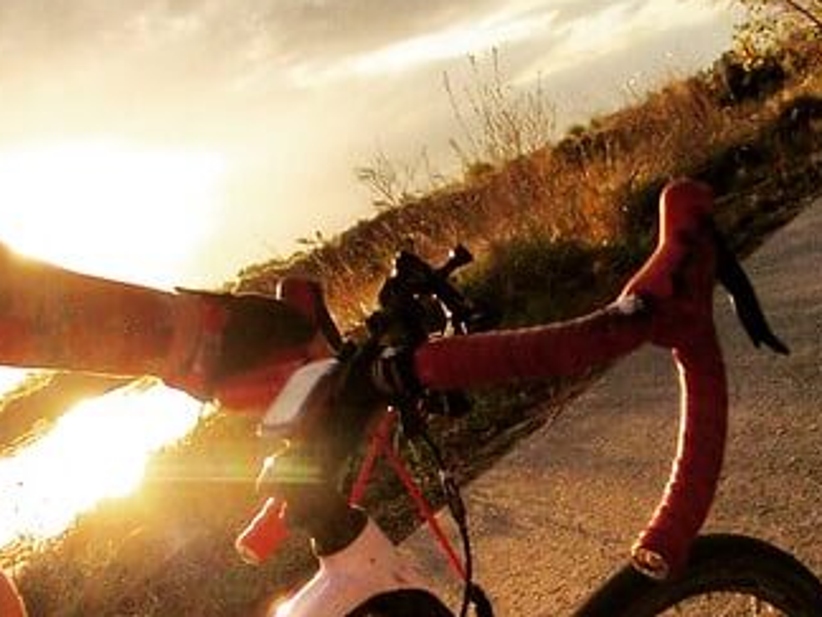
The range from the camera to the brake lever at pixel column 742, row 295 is 0.832 meters.
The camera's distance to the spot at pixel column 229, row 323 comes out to 0.787 meters.
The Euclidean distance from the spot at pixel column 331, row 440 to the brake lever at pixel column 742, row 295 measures 0.283 meters.
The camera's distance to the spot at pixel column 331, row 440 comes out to 0.748 meters.
